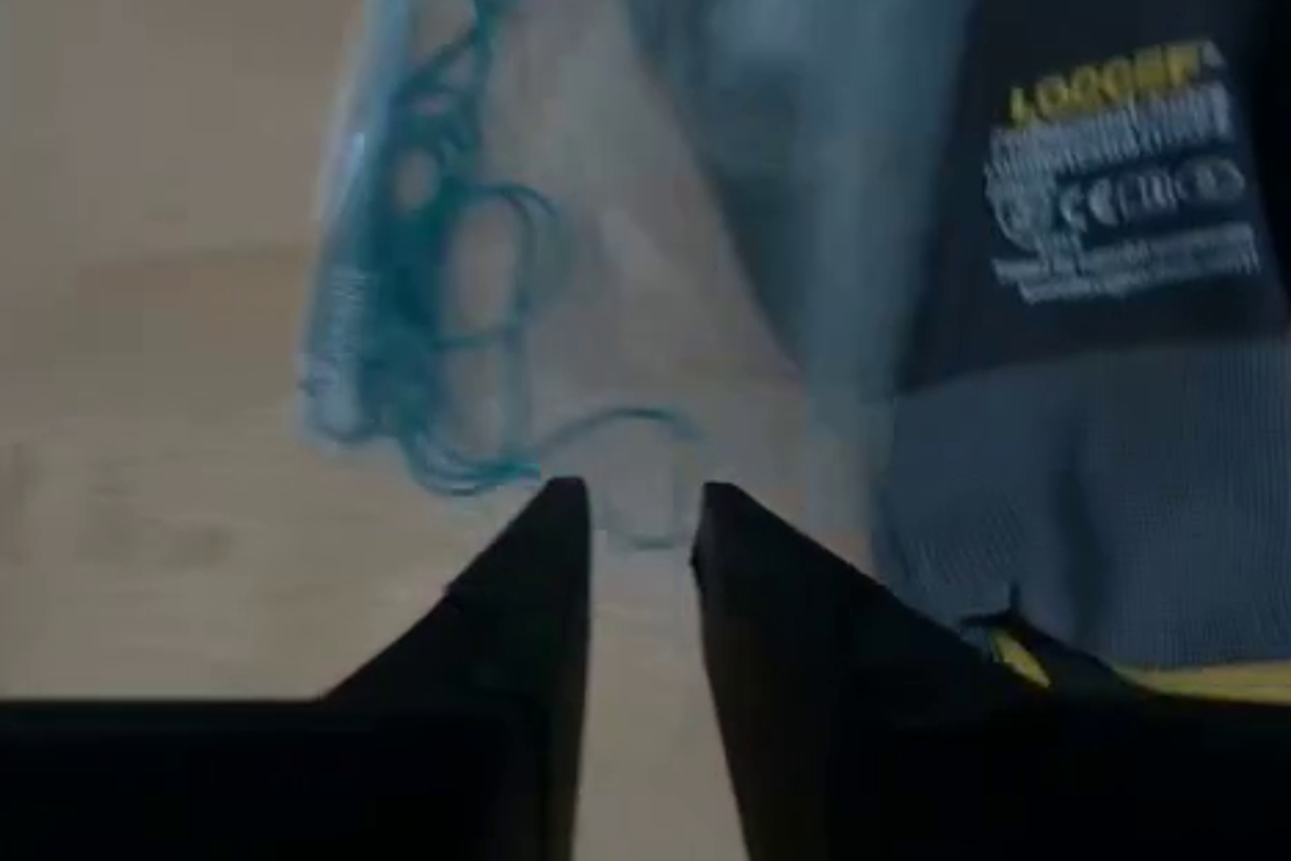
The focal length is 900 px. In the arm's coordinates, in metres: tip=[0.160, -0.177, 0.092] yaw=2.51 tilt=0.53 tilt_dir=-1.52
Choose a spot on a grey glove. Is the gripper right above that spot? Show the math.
Grey glove: at (1093, 282)
Going straight down, the gripper lands at: (745, 471)
Error right in the image ≈ 0.064 m
Error up in the image ≈ 0.036 m
Image right, in the arm's axes = (cos(yaw), sin(yaw)) = (cos(2.51), sin(2.51)) = (-0.807, 0.590)
Image up, in the arm's axes = (-sin(yaw), cos(yaw)) = (-0.590, -0.807)
Move = error right × image right + error up × image up = 0.064 × (-0.807, 0.590) + 0.036 × (-0.590, -0.807) = (-0.073, 0.009) m
New position = tip + move = (0.160, -0.177) + (-0.073, 0.009) = (0.087, -0.168) m
Distance to move = √((-0.073)² + 0.009²) = 0.074 m
Lined up (within 0.02 m)? 0.074 ≥ 0.02, so no
